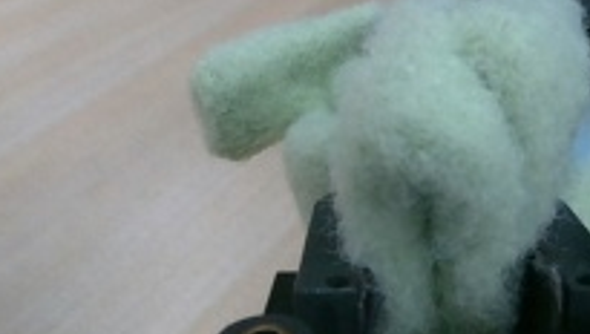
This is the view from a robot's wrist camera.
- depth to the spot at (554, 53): 7.1 cm
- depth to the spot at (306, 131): 9.8 cm
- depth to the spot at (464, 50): 7.4 cm
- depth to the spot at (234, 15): 26.8 cm
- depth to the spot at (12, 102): 22.2 cm
